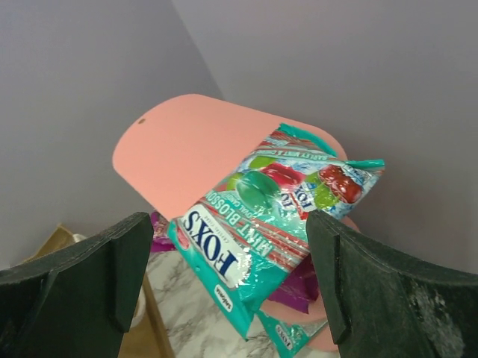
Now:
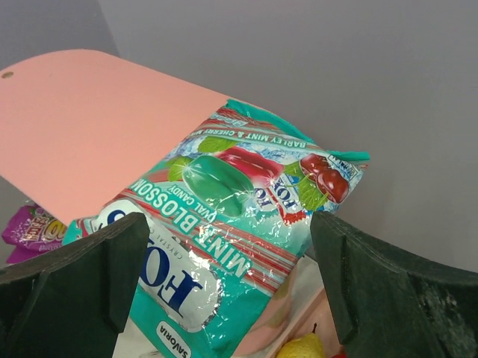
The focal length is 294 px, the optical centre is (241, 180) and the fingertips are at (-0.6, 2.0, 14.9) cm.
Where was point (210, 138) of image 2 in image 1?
[258, 157]
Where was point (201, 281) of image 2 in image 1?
[238, 257]
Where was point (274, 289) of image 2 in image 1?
[290, 267]
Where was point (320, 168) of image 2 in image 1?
[334, 176]
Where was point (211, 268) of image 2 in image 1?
[245, 249]
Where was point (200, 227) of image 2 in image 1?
[241, 222]
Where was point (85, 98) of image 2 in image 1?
[185, 131]
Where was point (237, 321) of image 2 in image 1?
[261, 286]
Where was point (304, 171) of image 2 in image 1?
[321, 179]
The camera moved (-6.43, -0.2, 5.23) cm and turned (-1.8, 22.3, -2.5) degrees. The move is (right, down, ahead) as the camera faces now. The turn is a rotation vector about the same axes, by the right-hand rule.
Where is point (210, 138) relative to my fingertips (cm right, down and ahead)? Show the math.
In image 1: (258, 157)
Lens distortion: small
With the camera's turn undone = (258, 157) rotated by (1.8, -22.3, 2.5) degrees = (141, 144)
Disparity in x = 141 − 210 = -69 px
Pixels from centre = 141 − 241 = -100 px
Depth = (focal length × move right − pixels from centre × move ahead) / disparity = (294 × (-6.43) − (-100) × 5.23) / (-69) = (-1890.42 − (-523)) / (-69) = -1367.42 / (-69) = 19.8 cm
Right of the camera = (x − centre x) × depth / focal length = (210 − 241) × 19.8 / 294 = -2.1 cm
Down from the camera = (y − centre y) × depth / focal length = (138 − 180) × 19.8 / 294 = -2.8 cm
From the fingertips = (right, down, depth) − fingertips = (-2.1, -2.8, 19.8) − (-0.6, 2.0, 14.9) = (-1.5, -4.8, 4.9) cm
Between the fingers? no
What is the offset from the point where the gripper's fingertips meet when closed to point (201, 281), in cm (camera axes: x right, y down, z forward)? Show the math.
In image 1: (238, 257)
Lens distortion: small
With the camera's turn undone = (238, 257) rotated by (1.8, -22.3, 2.5) degrees = (114, 250)
Disparity in x = 114 − 201 = -87 px
Pixels from centre = 114 − 241 = -127 px
Depth = (focal length × move right − pixels from centre × move ahead) / disparity = (294 × (-6.43) − (-127) × 5.23) / (-87) = (-1890.42 − (-664.21)) / (-87) = -1226.21 / (-87) = 14.1 cm
Right of the camera = (x − centre x) × depth / focal length = (201 − 241) × 14.1 / 294 = -1.9 cm
Down from the camera = (y − centre y) × depth / focal length = (281 − 180) × 14.1 / 294 = 4.8 cm
From the fingertips = (right, down, depth) − fingertips = (-1.9, 4.8, 14.1) − (-0.6, 2.0, 14.9) = (-1.3, 2.8, -0.8) cm
Between the fingers? maybe
